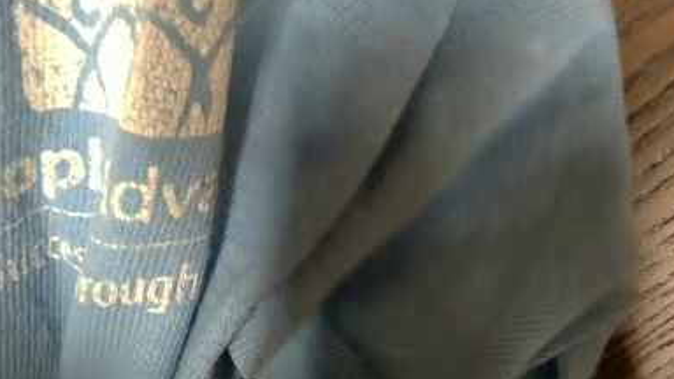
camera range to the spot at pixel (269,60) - 7 cm
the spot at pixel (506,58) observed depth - 7 cm
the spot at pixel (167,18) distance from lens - 7 cm
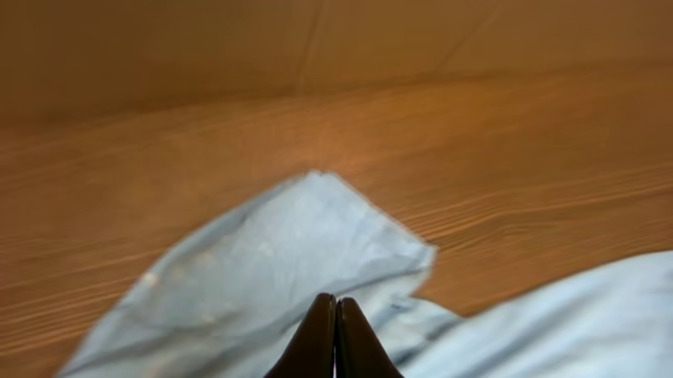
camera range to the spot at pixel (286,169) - 28 cm
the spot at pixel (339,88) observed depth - 31 cm
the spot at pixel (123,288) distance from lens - 23 cm
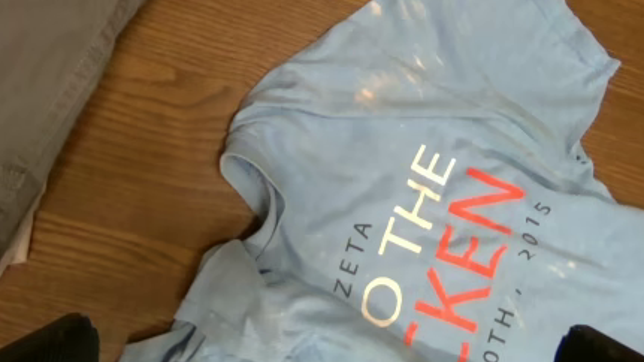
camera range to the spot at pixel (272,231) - 36 cm
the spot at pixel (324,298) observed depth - 36 cm
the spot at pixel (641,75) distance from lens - 42 cm
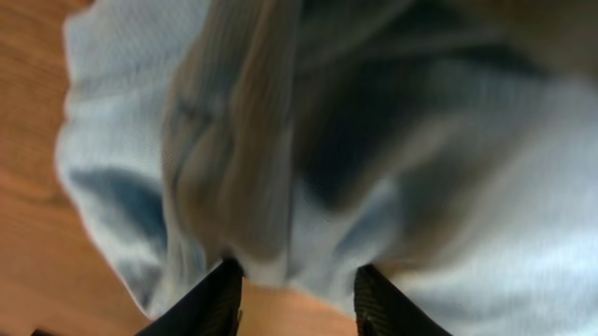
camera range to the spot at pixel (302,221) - 9 cm
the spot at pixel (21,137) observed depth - 11 cm
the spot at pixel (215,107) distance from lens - 8 cm
